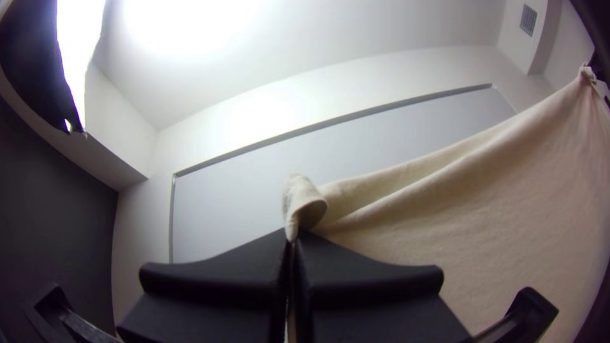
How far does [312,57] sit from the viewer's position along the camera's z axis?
1.079m

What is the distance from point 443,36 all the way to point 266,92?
1.190 m

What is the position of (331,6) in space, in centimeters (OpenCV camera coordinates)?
(14.1, -79.8, 83.8)

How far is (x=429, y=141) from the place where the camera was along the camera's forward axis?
0.785 metres

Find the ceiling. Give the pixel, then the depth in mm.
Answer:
(356, 37), 1006 mm

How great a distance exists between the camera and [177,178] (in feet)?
3.272

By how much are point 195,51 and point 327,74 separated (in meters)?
0.709

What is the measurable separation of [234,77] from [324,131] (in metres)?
0.603

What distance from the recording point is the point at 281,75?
1144 millimetres

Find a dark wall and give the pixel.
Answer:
(57, 210)

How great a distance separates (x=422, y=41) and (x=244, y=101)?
3.762 feet

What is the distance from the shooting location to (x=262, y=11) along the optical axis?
0.814m

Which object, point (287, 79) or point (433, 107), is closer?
point (433, 107)

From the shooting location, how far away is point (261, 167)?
904 mm

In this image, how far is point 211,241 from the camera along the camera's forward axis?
2.583 ft

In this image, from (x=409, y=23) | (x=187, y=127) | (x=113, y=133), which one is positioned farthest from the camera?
(x=187, y=127)

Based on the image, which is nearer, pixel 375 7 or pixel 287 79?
pixel 375 7

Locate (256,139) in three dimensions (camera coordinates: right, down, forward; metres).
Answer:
(-0.222, -0.149, 0.988)

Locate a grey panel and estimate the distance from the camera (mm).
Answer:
(236,203), 849 mm

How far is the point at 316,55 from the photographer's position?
3.519 feet
